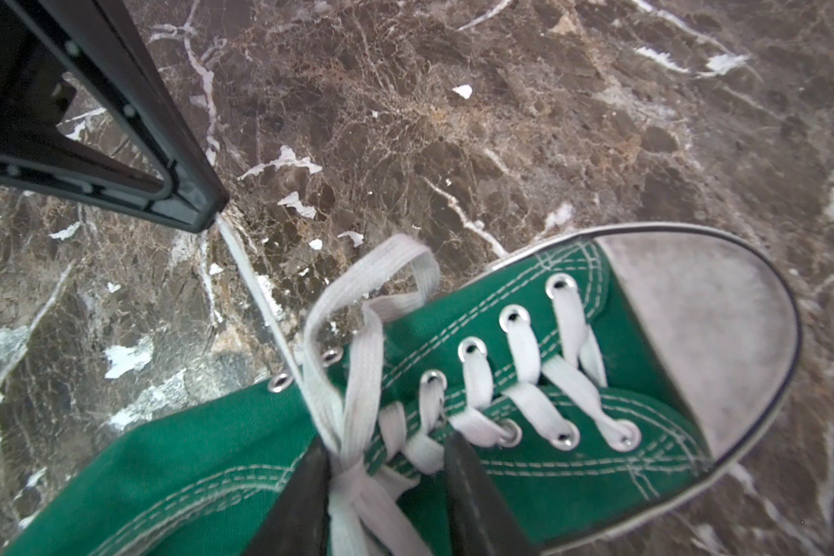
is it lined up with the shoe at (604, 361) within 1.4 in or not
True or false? False.
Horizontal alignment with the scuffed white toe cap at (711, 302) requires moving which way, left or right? Right, as far as I can tell.
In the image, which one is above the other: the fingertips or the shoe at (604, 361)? The shoe at (604, 361) appears above the fingertips in the image.
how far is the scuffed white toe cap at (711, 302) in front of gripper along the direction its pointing Roughly 1.0 in.
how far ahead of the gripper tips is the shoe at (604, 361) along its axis Roughly 0.6 in ahead of the tips.
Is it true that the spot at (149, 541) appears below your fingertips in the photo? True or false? True.
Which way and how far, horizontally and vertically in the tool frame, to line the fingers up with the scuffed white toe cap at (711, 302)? You'd move 4.0 in to the right and 1.2 in up.
